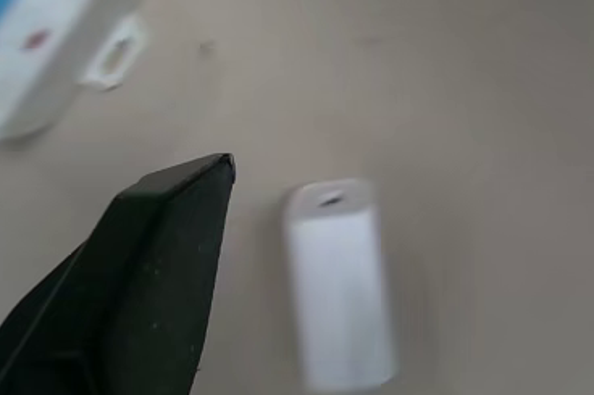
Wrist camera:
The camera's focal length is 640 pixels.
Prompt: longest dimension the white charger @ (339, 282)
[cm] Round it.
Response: 6

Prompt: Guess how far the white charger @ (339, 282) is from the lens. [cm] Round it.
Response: 17

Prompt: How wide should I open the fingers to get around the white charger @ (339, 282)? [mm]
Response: 24

